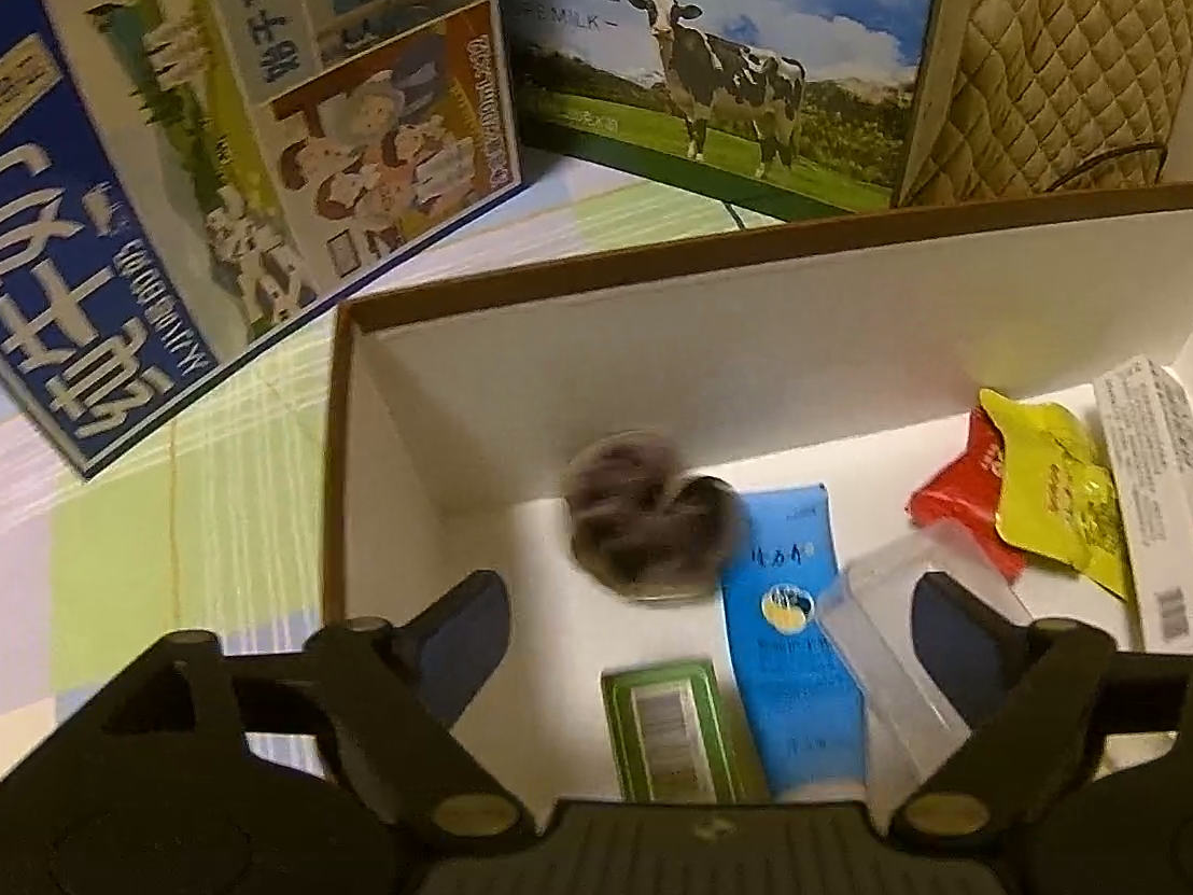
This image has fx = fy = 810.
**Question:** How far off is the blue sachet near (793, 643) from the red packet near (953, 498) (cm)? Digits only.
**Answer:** 7.8

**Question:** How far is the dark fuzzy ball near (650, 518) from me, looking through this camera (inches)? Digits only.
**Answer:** 10.2

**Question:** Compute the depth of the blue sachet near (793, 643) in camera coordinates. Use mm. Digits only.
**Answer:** 258

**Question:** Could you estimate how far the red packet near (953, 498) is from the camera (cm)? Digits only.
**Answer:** 27.7

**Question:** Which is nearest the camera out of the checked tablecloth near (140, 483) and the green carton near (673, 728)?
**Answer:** green carton

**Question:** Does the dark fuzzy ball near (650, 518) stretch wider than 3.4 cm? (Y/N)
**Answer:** Y

